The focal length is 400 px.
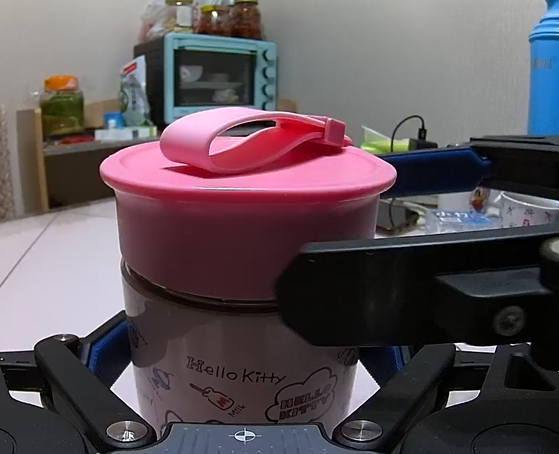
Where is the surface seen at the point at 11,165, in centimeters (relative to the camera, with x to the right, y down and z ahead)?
(-86.3, -19.9, 107.8)

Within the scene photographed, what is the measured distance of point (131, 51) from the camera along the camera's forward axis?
1287mm

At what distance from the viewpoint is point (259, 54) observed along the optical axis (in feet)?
4.335

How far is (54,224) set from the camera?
49.8 cm

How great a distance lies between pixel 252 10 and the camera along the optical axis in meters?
1.294

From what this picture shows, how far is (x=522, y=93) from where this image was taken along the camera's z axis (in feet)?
2.796

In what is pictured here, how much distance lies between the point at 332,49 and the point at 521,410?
1331 millimetres

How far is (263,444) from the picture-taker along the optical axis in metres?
0.059

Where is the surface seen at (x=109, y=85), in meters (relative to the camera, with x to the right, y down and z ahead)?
(-0.597, -0.506, 1.270)

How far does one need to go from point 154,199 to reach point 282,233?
0.029 metres

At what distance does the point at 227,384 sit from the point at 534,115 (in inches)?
21.92

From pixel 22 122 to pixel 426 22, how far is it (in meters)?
1.264

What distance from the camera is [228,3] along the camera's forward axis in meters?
1.314

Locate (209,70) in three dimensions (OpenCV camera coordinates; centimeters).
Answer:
(-22.9, -52.5, 125.6)

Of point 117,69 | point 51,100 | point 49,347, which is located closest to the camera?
point 49,347

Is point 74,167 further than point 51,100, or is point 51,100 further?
point 74,167

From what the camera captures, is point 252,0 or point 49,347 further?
point 252,0

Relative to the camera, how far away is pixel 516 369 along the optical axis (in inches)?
3.14

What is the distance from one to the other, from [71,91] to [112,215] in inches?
29.90

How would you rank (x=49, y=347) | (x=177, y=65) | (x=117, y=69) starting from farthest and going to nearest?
1. (x=117, y=69)
2. (x=177, y=65)
3. (x=49, y=347)

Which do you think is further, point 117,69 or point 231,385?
point 117,69
